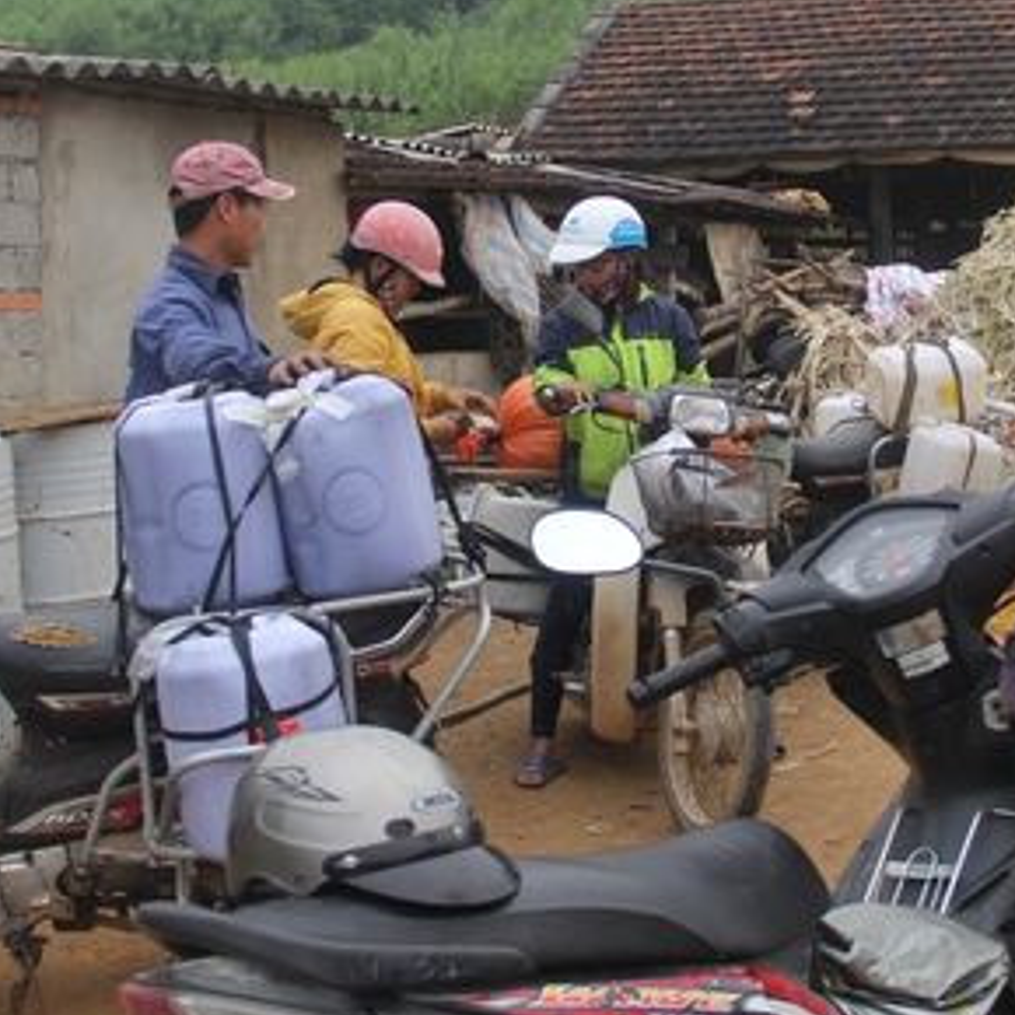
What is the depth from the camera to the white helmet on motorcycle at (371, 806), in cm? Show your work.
Edges: (225, 857), (519, 875)
Physical size across the line of sight ~ 37.0 cm
Apparent size = sqrt((519 - 225)**2 + (875 - 857)**2) = 295 px
Focal length ~ 1720 px
Depth = focal length * physical size / apparent size = 1720 * 37.0 / 295 = 215.7 cm
